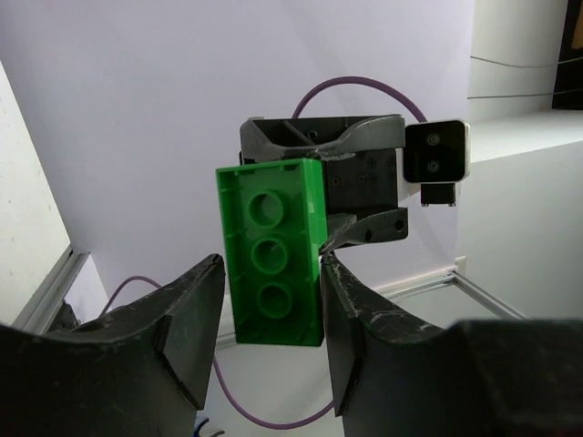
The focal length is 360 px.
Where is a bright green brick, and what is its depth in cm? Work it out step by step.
Location: (271, 200)
Edge pixels: (268, 162), (282, 344)
Span in pixels = sqrt((282 - 268)**2 + (344 - 162)**2) = 183 px
True span ~ 6.5 cm
Distance from the camera = focal length * true span / span in pixels = 360 * 6.5 / 183 = 12.8 cm
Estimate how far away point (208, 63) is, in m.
0.70
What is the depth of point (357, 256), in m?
0.95
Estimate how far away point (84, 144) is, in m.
0.69
